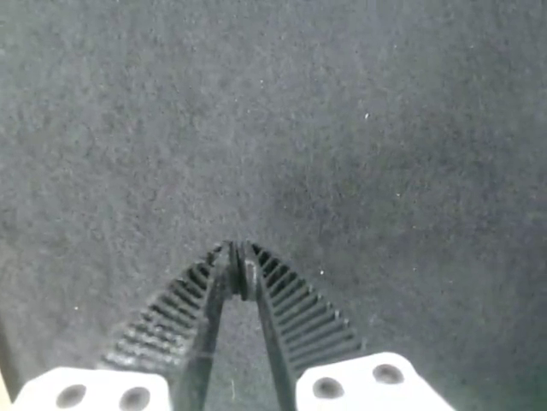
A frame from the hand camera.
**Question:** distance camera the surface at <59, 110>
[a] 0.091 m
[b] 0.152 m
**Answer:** b

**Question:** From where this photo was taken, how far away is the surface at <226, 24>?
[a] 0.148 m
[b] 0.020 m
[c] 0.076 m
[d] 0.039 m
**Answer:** a

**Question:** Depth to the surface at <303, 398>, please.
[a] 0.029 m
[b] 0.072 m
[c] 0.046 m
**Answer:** b

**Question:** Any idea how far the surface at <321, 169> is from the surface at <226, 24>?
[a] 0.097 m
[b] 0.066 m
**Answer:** b

